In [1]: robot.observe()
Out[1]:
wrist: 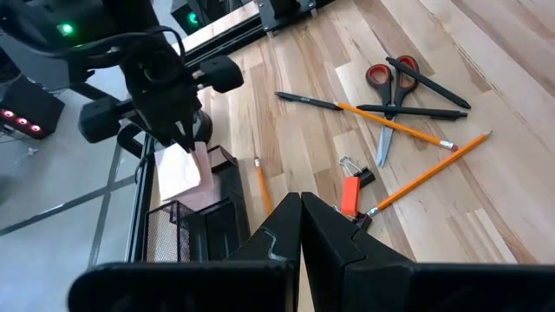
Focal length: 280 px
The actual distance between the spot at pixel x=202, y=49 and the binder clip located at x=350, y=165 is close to 1.7 feet.
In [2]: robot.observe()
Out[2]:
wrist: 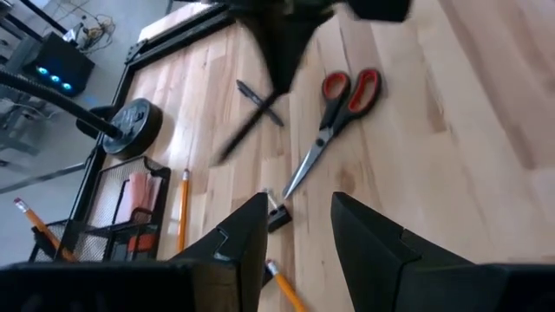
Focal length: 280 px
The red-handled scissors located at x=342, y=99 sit 1.2 feet from the camera.
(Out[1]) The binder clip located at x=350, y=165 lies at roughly 1.3 feet from the camera.
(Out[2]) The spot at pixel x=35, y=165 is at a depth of 9.1 feet.
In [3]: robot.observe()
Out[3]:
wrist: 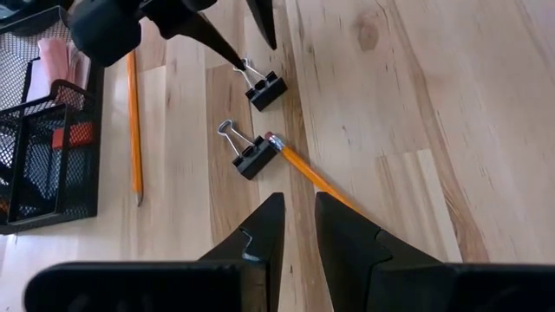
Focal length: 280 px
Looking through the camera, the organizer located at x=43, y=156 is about 0.9 feet away.
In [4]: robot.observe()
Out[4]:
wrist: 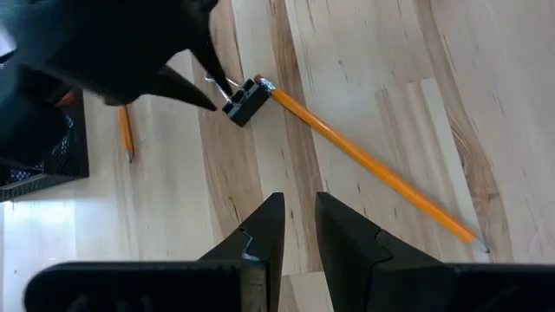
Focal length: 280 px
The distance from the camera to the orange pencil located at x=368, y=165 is 0.6 feet.
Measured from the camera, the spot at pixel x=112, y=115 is 0.8 feet away.
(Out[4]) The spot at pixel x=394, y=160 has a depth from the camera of 0.6 feet.
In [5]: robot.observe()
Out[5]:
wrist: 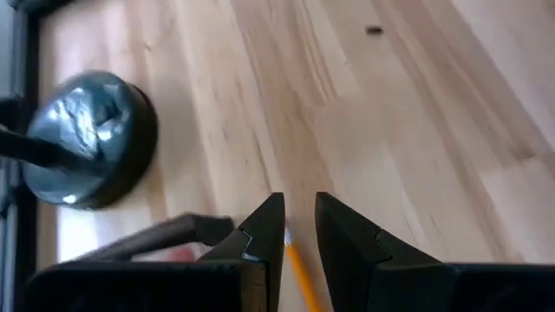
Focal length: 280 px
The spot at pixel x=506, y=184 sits 0.6 feet from the camera.
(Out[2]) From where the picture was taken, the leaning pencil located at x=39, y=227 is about 1.1 feet away.
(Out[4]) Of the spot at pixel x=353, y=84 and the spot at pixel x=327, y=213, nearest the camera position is the spot at pixel x=327, y=213.
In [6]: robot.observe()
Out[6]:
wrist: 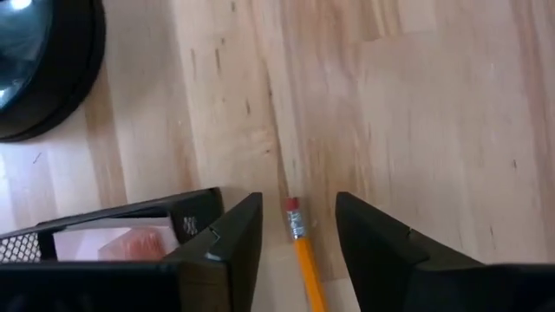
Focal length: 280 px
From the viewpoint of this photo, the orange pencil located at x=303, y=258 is 0.4 feet away.
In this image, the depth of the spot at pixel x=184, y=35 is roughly 0.5 feet.
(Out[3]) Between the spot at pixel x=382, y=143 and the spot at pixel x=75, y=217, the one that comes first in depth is the spot at pixel x=382, y=143.
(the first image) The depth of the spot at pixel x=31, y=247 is 7.0 feet.
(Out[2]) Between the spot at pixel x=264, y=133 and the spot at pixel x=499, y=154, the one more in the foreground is the spot at pixel x=499, y=154.
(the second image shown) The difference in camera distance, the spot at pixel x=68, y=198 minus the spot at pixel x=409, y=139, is 6.4 feet.
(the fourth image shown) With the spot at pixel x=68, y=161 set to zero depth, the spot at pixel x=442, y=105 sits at -0.2 feet.
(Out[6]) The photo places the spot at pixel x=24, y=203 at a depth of 0.5 feet.
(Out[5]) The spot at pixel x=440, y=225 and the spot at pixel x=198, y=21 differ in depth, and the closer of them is the spot at pixel x=440, y=225.
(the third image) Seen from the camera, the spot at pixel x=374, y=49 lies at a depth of 0.8 feet.
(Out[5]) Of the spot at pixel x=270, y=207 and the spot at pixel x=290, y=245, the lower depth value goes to the spot at pixel x=270, y=207.
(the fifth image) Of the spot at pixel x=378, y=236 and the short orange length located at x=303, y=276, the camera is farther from the short orange length located at x=303, y=276.
